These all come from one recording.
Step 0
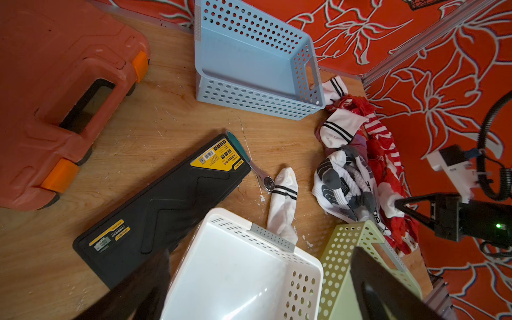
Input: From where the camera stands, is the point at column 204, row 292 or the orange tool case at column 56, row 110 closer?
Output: The orange tool case at column 56, row 110.
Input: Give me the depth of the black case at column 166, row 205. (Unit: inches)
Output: 10.4 inches.
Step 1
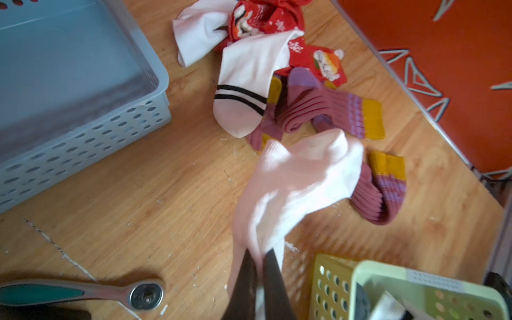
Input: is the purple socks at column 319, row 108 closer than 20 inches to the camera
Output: Yes.
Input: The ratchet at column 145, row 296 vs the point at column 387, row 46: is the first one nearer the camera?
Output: Yes.
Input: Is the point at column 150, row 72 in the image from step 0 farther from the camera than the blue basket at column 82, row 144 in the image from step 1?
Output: Yes.
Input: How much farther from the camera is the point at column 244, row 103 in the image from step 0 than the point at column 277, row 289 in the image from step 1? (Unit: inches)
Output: 12.0 inches.
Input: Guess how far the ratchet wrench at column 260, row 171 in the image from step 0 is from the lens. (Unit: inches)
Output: 14.5 inches.
